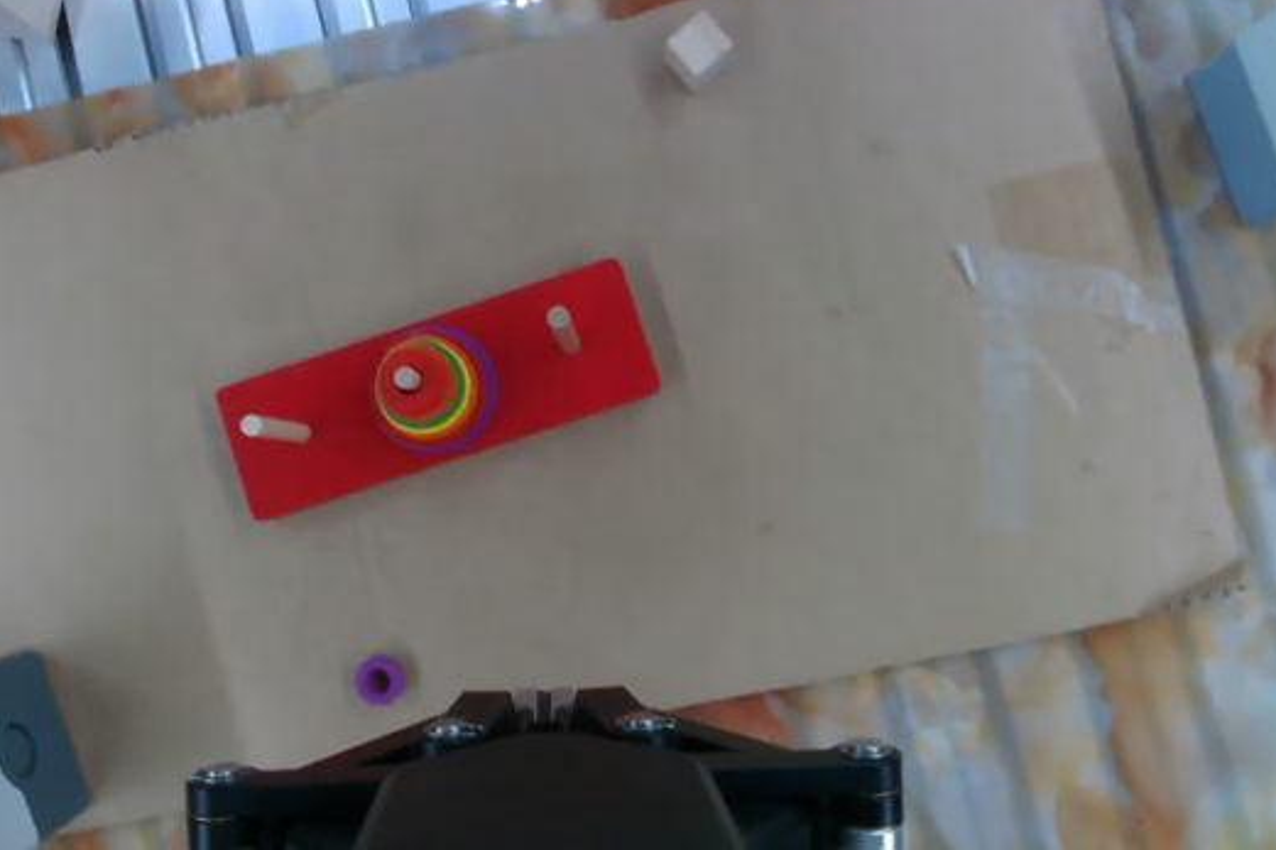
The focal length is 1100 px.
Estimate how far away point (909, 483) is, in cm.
46.0
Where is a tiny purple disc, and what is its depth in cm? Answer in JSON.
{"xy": [380, 679], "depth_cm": 47.3}
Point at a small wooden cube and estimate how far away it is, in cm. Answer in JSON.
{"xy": [699, 57], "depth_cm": 45.6}
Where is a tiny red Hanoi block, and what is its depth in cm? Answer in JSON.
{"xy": [415, 376], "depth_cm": 40.4}
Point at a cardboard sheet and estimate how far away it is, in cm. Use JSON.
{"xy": [887, 410], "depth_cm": 46.2}
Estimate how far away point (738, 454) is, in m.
0.466
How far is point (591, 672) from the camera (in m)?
0.466
